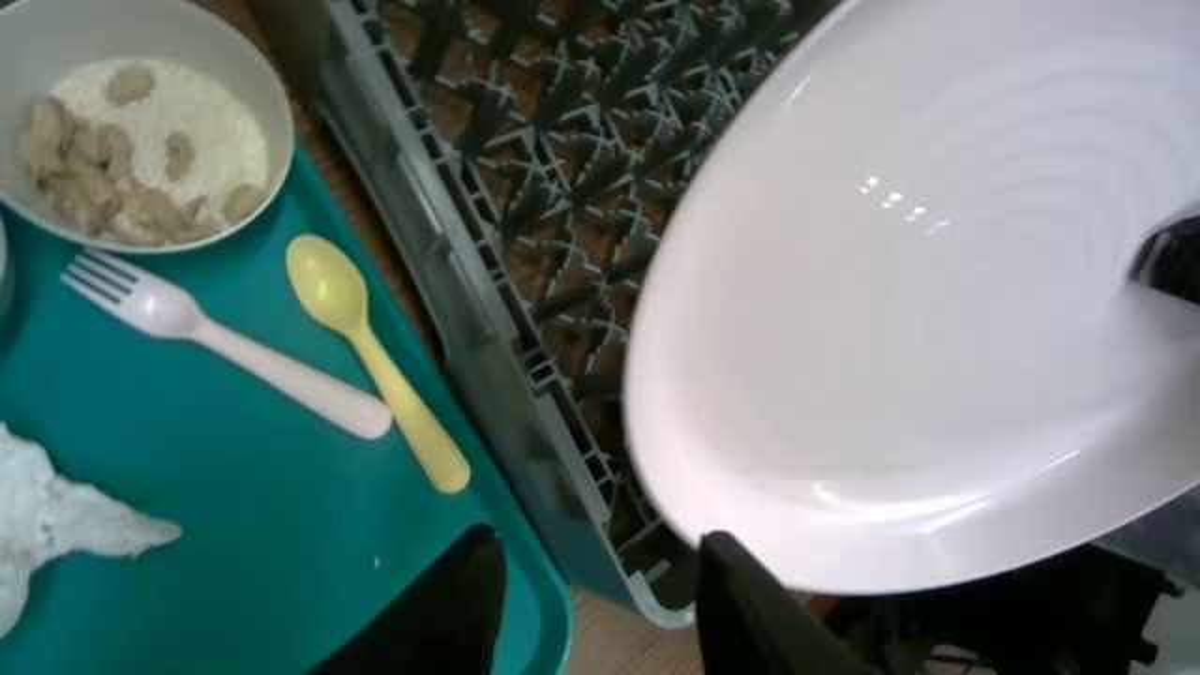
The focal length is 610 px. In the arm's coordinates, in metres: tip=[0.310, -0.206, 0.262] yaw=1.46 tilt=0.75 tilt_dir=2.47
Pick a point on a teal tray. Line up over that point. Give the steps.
Teal tray: pixel (302, 503)
Where the gripper would land: (381, 466)
Error right in the image ≈ -0.037 m
Error up in the image ≈ -0.018 m
Image right, in the arm's axes = (cos(yaw), sin(yaw)) = (cos(1.46), sin(1.46)) = (0.111, 0.994)
Image up, in the arm's axes = (-sin(yaw), cos(yaw)) = (-0.994, 0.111)
Move = error right × image right + error up × image up = -0.037 × (0.111, 0.994) + (-0.018) × (-0.994, 0.111) = (0.014, -0.039) m
New position = tip + move = (0.310, -0.206) + (0.014, -0.039) = (0.324, -0.245) m
Length of the move = √(0.014² + (-0.039)²) = 0.041 m
Lined up already (within 0.02 m)? 0.041 ≥ 0.02, so no
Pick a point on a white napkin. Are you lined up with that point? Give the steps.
White napkin: pixel (60, 518)
Where the gripper would land: (381, 466)
Error right in the image ≈ -0.129 m
Error up in the image ≈ -0.019 m
Image right, in the arm's axes = (cos(yaw), sin(yaw)) = (cos(1.46), sin(1.46)) = (0.111, 0.994)
Image up, in the arm's axes = (-sin(yaw), cos(yaw)) = (-0.994, 0.111)
Move = error right × image right + error up × image up = -0.129 × (0.111, 0.994) + (-0.019) × (-0.994, 0.111) = (0.005, -0.130) m
New position = tip + move = (0.310, -0.206) + (0.005, -0.130) = (0.315, -0.336) m
Length of the move = √(0.005² + (-0.130)²) = 0.130 m
Lined up (within 0.02 m)? 0.130 ≥ 0.02, so no
